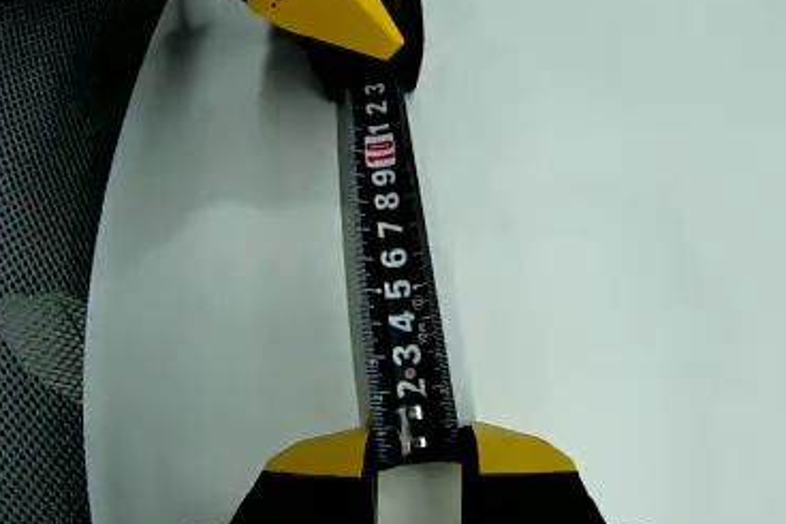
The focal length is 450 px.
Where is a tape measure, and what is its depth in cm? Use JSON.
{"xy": [396, 311], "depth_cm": 12.1}
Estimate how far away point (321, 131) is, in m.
0.169
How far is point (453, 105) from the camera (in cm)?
17.2
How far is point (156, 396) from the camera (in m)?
0.126
